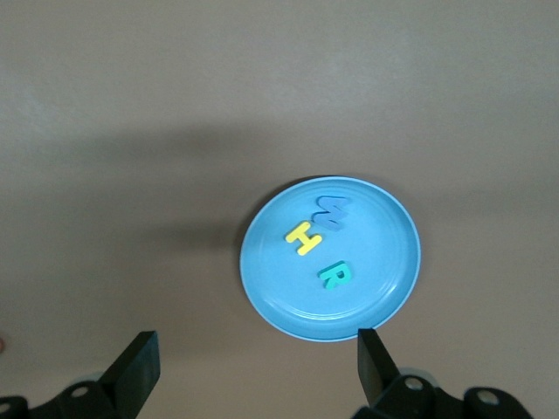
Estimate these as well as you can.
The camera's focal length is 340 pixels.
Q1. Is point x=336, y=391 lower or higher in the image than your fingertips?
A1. lower

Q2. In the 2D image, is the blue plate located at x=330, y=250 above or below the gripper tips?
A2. above

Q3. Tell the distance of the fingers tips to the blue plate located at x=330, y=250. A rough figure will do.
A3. ~9 in

